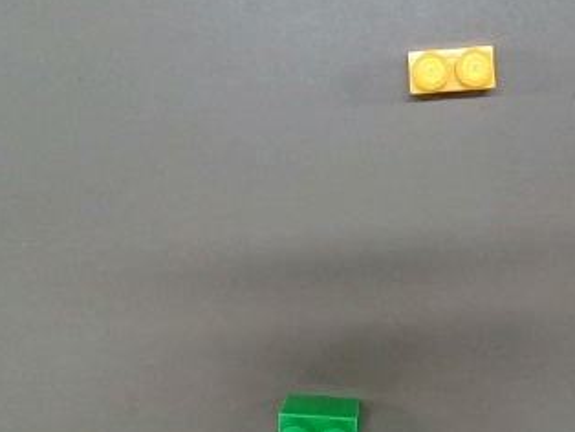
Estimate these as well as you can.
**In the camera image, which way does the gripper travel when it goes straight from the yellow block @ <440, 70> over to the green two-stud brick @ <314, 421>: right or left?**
Left.

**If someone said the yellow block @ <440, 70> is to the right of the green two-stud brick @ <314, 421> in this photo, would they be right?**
Yes.

